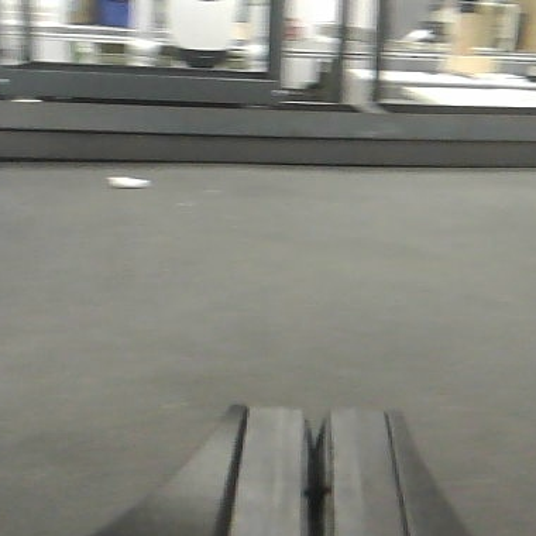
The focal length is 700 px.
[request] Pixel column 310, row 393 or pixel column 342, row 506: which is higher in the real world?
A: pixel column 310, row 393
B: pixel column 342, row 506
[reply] B
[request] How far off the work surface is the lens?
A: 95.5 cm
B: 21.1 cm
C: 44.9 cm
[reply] B
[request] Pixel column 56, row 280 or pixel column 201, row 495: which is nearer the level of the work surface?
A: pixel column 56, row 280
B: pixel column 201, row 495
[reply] A
